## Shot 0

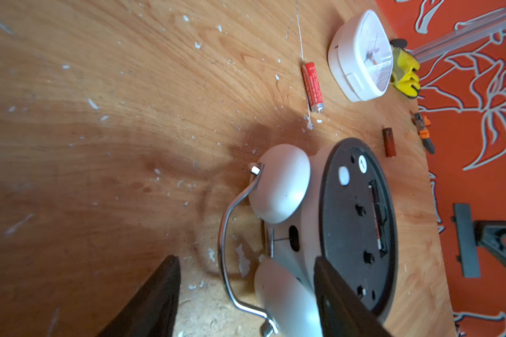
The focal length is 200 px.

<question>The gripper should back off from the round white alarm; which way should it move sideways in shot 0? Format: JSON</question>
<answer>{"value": "left"}</answer>
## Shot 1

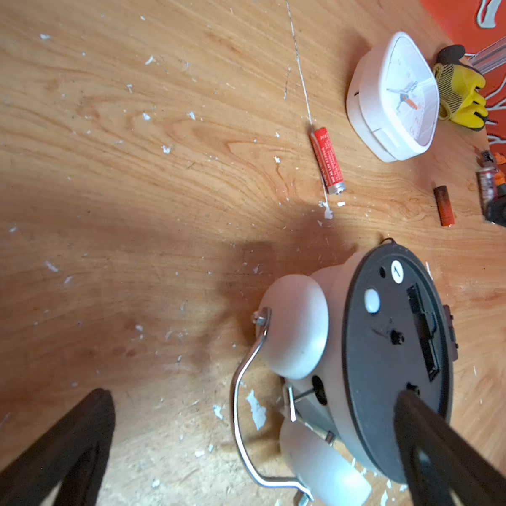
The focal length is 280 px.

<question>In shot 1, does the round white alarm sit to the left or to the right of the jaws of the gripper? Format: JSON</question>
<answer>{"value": "right"}</answer>
